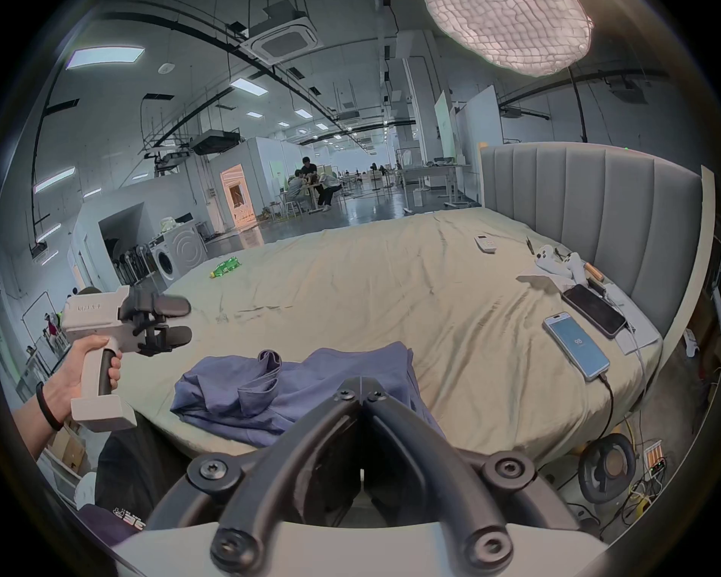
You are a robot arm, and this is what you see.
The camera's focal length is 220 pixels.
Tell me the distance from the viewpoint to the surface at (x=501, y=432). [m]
0.186 m
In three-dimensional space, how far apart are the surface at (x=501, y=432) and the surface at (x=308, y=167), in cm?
621.0 cm
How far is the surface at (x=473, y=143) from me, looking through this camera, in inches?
104.4 in
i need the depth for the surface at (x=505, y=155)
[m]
0.696 m
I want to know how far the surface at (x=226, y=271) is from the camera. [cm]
93.8 cm
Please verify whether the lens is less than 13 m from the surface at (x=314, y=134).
yes
